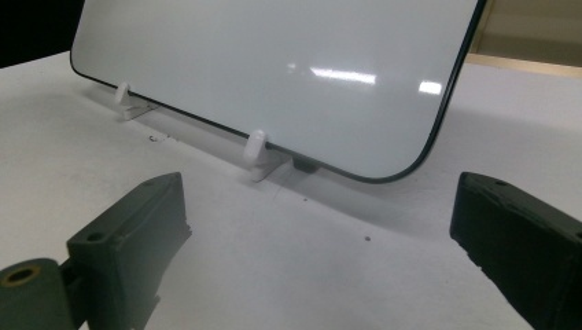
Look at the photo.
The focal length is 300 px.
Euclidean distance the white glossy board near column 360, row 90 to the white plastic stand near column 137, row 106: 22.5 centimeters.
